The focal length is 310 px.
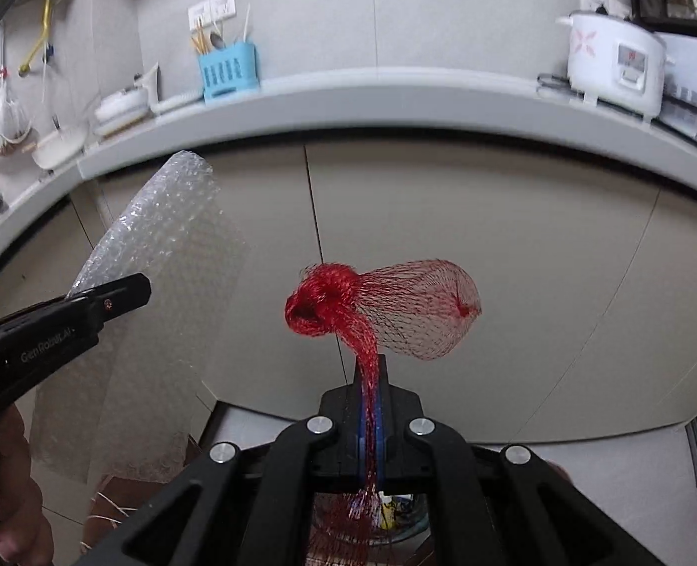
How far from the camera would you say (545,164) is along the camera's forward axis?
228mm

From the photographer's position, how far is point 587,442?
0.617 metres

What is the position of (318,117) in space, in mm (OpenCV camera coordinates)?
(-29, -145, 242)

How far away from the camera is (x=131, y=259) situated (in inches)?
5.73

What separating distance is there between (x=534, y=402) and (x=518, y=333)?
22.7 cm

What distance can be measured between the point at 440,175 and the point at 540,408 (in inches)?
20.13

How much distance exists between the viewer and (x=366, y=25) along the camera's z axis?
55.1cm

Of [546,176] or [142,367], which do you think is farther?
[546,176]

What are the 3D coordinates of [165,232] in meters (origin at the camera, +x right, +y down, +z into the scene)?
(-0.115, -0.032, 0.167)

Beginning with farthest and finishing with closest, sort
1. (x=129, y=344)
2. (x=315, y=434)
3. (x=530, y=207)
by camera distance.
1. (x=530, y=207)
2. (x=129, y=344)
3. (x=315, y=434)

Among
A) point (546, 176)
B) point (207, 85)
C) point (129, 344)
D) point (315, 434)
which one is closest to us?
point (315, 434)

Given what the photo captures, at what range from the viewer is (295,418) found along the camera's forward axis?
76.1cm

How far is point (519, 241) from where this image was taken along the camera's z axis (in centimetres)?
28.7

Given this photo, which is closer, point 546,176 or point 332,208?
point 546,176

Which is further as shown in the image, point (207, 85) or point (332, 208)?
point (207, 85)

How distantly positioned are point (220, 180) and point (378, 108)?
0.670 feet

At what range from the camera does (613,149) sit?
0.178m

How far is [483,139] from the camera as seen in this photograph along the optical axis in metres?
0.232

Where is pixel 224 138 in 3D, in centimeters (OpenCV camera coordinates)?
(-13.0, -14.8, 27.3)

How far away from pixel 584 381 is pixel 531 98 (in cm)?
48.5

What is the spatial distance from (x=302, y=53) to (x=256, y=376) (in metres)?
0.797

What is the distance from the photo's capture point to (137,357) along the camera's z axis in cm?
15.1

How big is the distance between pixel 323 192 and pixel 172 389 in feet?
0.765
